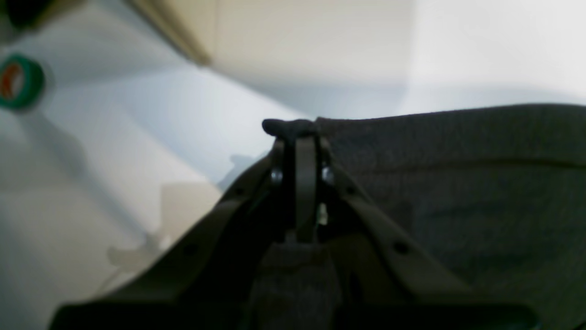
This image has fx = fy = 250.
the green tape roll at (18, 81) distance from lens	22.3 cm.
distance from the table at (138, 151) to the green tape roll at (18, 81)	13.3 cm.
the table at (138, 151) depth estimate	21.9 cm.
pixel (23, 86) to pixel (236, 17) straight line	20.7 cm.
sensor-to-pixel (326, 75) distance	20.4 cm.
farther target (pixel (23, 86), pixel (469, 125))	Pixel (23, 86).
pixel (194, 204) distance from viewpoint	21.5 cm.
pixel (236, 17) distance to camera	21.4 cm.
